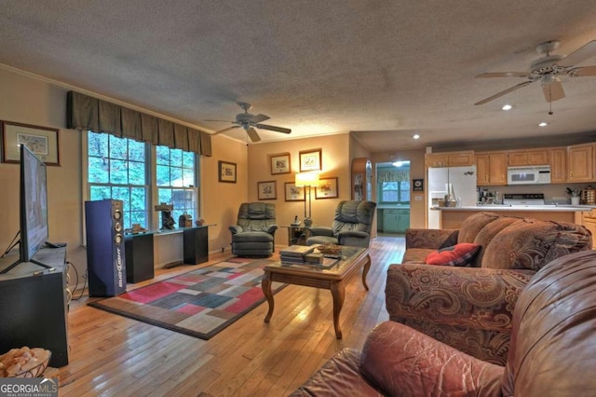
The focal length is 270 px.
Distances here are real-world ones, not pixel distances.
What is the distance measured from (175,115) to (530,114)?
565cm

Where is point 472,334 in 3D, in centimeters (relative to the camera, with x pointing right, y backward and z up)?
(92, -142, -71)

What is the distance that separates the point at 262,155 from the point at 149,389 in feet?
16.4

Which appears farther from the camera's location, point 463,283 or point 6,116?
point 6,116

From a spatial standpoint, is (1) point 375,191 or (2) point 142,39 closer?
(2) point 142,39

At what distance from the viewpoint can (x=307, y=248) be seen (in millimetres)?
2762

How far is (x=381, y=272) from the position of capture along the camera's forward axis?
3.93m

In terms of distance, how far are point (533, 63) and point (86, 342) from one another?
174 inches

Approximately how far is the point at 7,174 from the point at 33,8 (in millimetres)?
1776

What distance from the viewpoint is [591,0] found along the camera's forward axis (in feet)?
5.88

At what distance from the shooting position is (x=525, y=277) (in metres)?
1.39

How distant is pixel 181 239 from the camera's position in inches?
182

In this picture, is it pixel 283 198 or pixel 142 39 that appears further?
pixel 283 198

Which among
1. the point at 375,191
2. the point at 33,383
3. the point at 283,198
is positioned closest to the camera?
the point at 33,383

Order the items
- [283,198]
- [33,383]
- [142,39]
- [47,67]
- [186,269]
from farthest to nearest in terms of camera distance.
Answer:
[283,198], [186,269], [47,67], [142,39], [33,383]

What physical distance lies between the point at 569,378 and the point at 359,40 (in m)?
2.39

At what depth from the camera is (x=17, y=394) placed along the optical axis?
1.25 meters

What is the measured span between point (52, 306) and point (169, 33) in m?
2.12

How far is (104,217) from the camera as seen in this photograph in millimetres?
3033

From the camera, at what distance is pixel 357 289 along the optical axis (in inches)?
126

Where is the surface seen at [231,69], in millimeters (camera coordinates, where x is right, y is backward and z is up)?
(-670, -2719, 1299)

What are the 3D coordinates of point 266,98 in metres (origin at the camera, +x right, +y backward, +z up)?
(-0.41, -3.51, 1.30)

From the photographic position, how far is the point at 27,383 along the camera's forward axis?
1319mm
